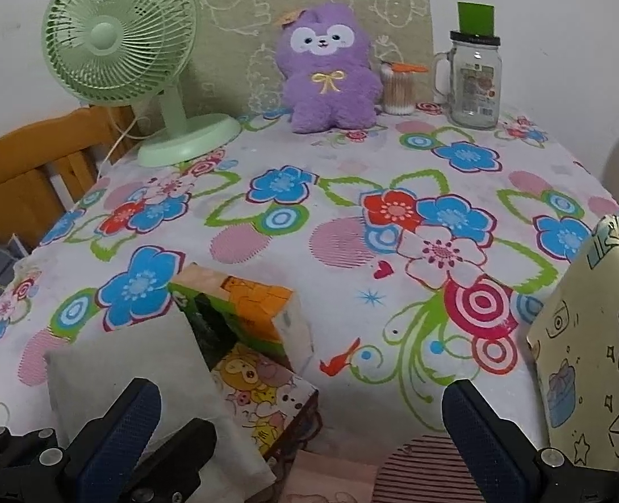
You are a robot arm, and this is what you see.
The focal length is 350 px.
Is distance camera to point [277, 82] smaller than 40 cm?

No

Which object lies further away from the lens, point [293, 217] or point [339, 273]?

Point [293, 217]

Quick one: point [335, 177] or point [272, 366], which is farther out from the camera?

Point [335, 177]

Which is further off, point [202, 90] or point [143, 174]?

Point [202, 90]

how far point [335, 177] from point [272, 366]

24.4 cm

Measure the straight-line distance from point [143, 174] to point [202, 90].

22.2 cm

